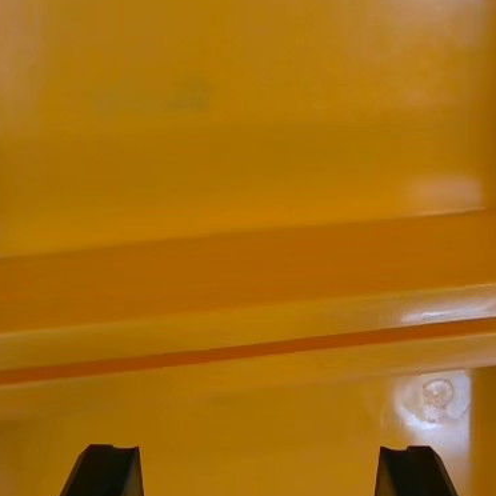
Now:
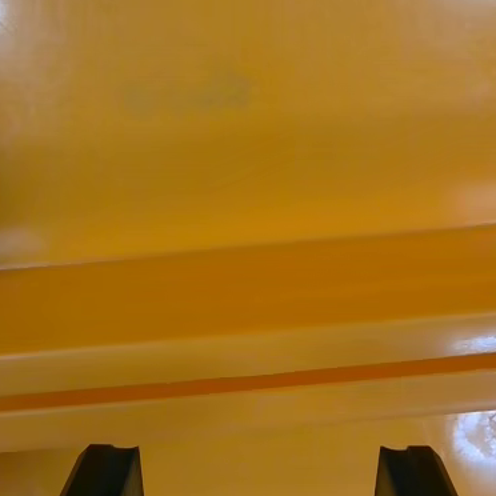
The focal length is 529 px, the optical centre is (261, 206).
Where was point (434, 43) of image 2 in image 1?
[373, 56]
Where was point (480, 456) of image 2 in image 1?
[415, 421]
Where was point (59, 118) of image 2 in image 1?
[33, 117]
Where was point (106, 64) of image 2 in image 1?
[77, 69]
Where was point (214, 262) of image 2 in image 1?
[177, 250]
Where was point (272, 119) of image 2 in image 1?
[230, 121]
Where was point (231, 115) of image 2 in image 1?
[193, 117]
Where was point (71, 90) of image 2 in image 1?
[44, 92]
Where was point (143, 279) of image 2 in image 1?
[112, 266]
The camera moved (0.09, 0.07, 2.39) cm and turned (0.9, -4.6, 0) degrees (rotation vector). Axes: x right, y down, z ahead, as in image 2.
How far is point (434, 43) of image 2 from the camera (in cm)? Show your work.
Same point in image 1: (373, 56)
Lens distortion: small
With the camera's turn undone = (373, 56) rotated by (-0.9, 4.6, 0) degrees = (418, 62)
Disparity in y = 62 - 43 = 19 px
Pixels from centre = 62 - 206 = -144 px
Depth = (focal length * move down - pixels from centre * move ahead) / disparity = (529 * 0.07 - (-144) * 2.39) / 19 = (37.03 - (-344.16)) / 19 = 381.19 / 19 = 20.1 cm
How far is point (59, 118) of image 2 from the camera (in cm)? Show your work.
Same point in image 1: (33, 117)
Lens distortion: small
With the camera's turn undone = (33, 117) rotated by (-0.9, 4.6, 0) degrees = (82, 128)
Disparity in x = 82 - 59 = 23 px
Pixels from centre = 82 - 261 = -179 px
Depth = (focal length * move right - pixels from centre * move ahead) / disparity = (529 * 0.09 - (-179) * 2.39) / 23 = (47.61 - (-427.81)) / 23 = 475.42 / 23 = 20.7 cm
